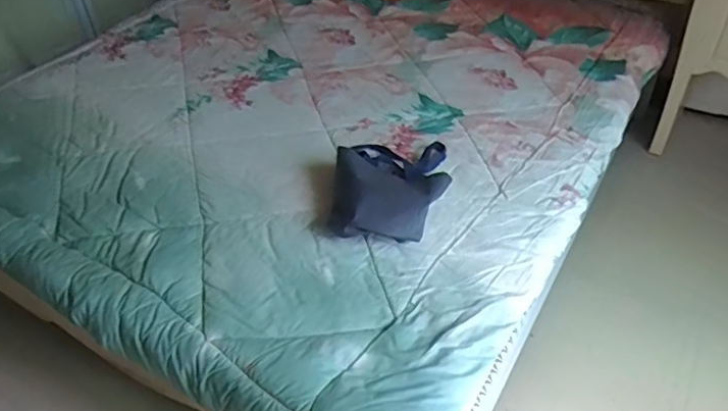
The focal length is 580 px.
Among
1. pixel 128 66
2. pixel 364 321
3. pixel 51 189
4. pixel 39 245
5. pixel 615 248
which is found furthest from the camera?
pixel 615 248

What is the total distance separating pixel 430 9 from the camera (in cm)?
218.4

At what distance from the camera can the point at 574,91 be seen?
170.2 cm

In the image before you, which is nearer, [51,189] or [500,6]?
[51,189]

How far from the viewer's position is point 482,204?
1375 millimetres

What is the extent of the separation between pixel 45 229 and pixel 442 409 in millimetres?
1065

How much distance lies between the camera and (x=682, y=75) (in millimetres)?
2046

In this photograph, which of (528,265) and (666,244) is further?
(666,244)

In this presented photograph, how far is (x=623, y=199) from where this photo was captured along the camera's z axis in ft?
7.73

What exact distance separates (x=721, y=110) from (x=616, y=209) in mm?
538

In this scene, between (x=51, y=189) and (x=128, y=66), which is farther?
(x=128, y=66)

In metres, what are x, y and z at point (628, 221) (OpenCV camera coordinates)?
(1.092, 0.068, 2.392)

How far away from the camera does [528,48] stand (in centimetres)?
191.3

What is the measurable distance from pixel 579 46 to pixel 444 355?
1.27m

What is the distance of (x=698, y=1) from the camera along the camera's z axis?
73.15 inches

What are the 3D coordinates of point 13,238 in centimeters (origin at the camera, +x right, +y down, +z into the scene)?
(-85.4, 8.0, 140.7)

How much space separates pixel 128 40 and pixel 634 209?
2090mm

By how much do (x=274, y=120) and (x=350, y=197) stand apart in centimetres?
55.5

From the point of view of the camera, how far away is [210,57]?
2039 mm

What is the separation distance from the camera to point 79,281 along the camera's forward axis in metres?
1.27

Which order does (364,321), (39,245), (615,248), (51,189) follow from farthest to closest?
1. (615,248)
2. (51,189)
3. (39,245)
4. (364,321)

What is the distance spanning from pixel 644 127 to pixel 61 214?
199.6 centimetres

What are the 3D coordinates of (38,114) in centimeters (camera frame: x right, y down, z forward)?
(-104.7, -29.1, 186.6)
